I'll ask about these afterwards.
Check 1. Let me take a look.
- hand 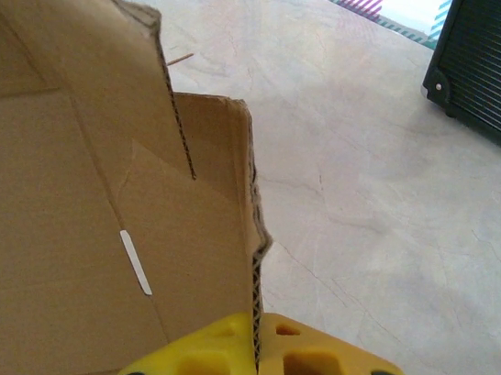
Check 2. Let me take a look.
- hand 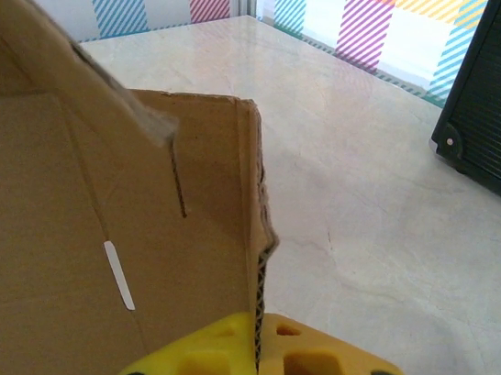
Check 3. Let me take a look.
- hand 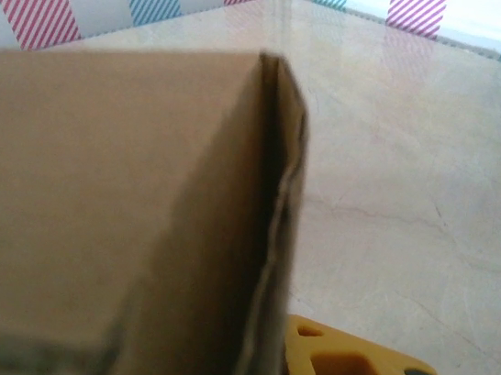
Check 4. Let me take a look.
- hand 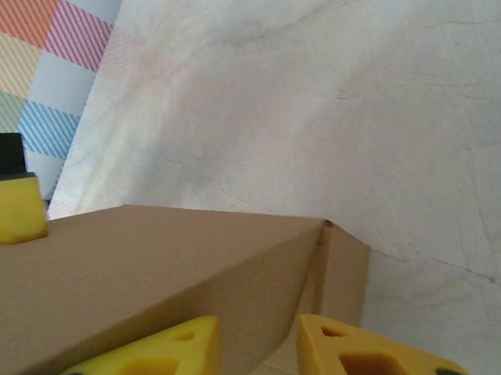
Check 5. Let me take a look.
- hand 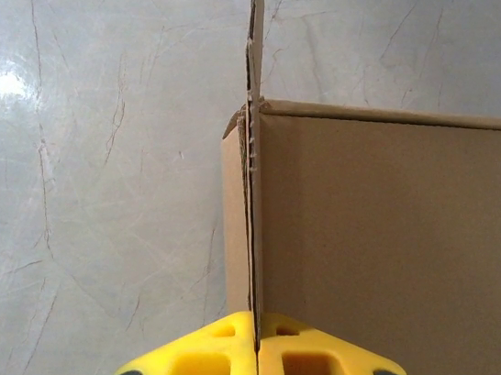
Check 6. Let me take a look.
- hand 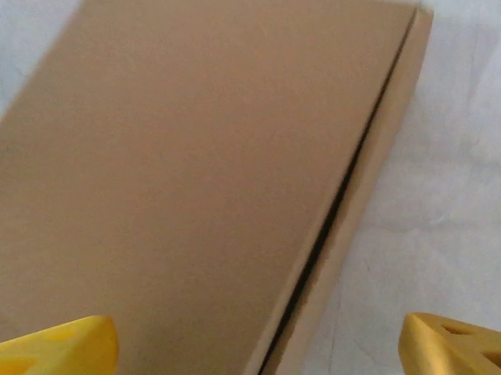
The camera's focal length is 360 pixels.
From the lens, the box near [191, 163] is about 12 cm away.
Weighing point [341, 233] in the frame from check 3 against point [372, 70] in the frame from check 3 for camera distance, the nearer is point [341, 233] in the frame from check 3.
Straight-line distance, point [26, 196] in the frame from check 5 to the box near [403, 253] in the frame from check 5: 17 cm.
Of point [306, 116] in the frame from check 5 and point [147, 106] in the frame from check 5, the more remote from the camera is point [147, 106] in the frame from check 5.
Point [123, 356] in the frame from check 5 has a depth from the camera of 17 cm.
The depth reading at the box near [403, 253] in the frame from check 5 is 14 cm.
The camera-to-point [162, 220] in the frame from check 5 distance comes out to 18 cm.
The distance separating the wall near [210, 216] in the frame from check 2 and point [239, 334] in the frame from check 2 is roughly 4 cm.
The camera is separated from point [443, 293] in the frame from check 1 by 23 cm.
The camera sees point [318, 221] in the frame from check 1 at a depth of 27 cm.
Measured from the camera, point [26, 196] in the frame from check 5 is 17 cm away.
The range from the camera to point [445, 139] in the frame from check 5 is 15 cm.
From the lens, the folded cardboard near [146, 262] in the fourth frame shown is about 11 cm away.
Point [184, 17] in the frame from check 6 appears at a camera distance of 14 cm.
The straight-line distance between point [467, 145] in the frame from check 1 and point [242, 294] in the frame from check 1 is 29 cm.
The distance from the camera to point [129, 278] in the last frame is 11 cm.
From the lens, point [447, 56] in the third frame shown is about 42 cm away.
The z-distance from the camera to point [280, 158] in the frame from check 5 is 13 cm.
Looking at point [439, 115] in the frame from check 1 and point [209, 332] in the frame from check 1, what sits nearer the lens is point [209, 332] in the frame from check 1.
